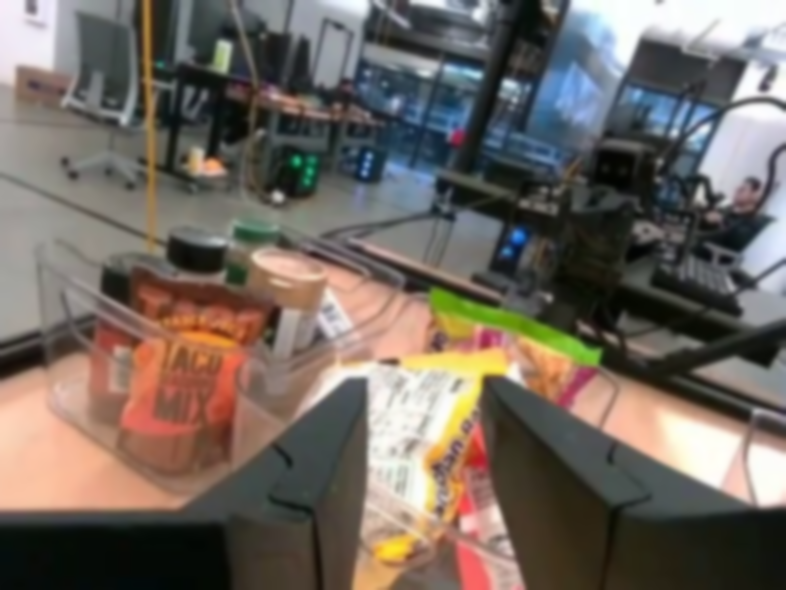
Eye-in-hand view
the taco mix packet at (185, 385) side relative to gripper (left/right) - left
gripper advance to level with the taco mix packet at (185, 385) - 15.9 centimetres
